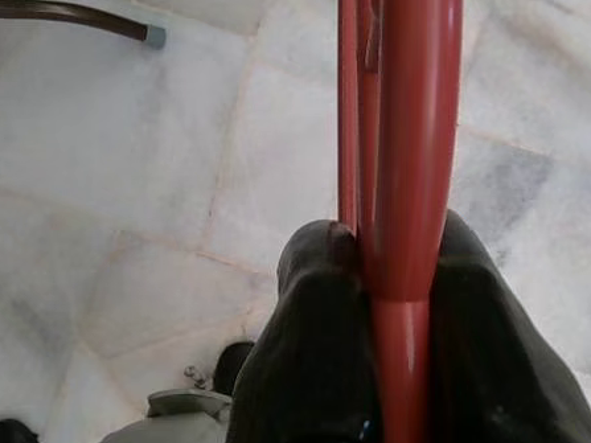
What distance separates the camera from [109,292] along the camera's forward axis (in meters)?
0.65

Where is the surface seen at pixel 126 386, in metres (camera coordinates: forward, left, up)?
(0.626, 0.201, -0.196)

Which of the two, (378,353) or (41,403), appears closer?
(378,353)

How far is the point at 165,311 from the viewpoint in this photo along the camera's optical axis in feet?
2.10

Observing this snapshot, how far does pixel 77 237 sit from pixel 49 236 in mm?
35

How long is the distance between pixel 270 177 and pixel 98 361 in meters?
0.30

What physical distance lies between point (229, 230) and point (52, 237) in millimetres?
220

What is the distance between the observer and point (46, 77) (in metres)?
0.69

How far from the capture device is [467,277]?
6.7 cm

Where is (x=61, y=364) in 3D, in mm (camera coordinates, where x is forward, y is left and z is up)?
(632, 280, -171)

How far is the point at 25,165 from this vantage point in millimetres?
675

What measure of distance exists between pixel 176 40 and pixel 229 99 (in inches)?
4.21

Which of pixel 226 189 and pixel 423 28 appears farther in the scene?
pixel 226 189

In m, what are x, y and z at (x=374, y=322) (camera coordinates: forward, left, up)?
(0.065, -0.010, -0.012)

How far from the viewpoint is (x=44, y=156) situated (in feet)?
2.22

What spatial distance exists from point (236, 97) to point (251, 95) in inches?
0.80

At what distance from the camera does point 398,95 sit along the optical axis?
0.200 feet

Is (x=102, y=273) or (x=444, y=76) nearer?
(x=444, y=76)

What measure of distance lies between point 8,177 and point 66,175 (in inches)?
2.90

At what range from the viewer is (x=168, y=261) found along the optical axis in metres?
0.65

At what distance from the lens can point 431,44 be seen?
60 mm
